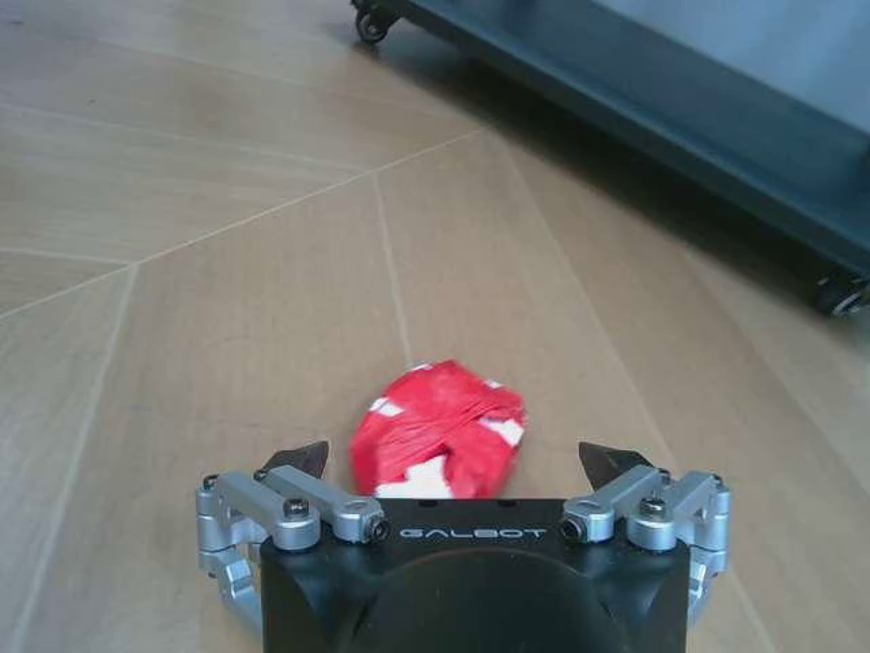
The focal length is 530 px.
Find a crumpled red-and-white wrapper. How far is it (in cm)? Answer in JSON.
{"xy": [437, 440], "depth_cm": 21.7}
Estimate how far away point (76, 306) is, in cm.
24.5
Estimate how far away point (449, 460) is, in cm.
21.2
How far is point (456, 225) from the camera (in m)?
0.393
